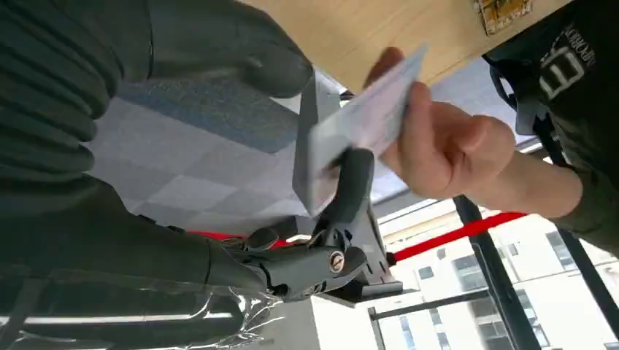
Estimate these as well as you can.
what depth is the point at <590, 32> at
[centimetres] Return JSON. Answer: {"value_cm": 60.5}
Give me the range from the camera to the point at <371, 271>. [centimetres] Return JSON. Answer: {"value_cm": 108.5}
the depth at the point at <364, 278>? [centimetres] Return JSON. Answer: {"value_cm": 102.9}
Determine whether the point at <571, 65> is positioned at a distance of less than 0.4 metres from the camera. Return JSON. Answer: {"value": false}
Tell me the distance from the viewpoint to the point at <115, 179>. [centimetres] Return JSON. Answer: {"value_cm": 204.7}
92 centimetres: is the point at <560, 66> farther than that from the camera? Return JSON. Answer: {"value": false}
